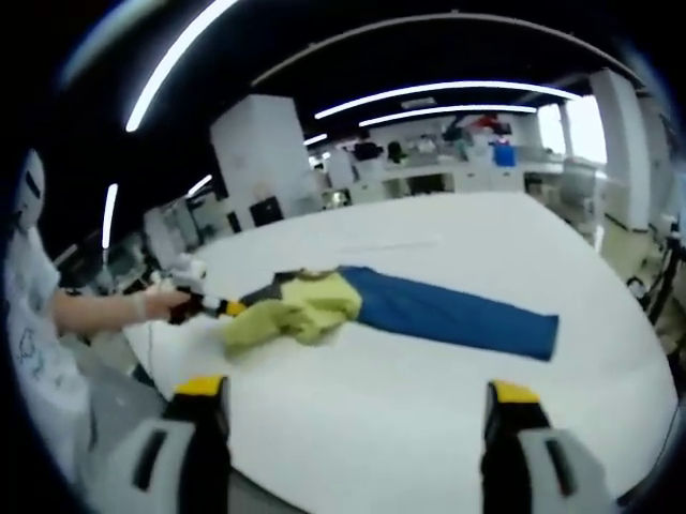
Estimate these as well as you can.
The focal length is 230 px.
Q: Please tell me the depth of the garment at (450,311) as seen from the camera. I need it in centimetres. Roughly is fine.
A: About 32 cm.
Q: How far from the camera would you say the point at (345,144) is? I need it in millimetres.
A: Roughly 4982 mm from the viewpoint.
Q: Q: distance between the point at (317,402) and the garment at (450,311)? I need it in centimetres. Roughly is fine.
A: Best guess: 23 cm.
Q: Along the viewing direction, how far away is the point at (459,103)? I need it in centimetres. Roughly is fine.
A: About 411 cm.
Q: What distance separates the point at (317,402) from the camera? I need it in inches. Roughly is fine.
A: Looks like 10 in.
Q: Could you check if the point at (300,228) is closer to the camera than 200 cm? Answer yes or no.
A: Yes.
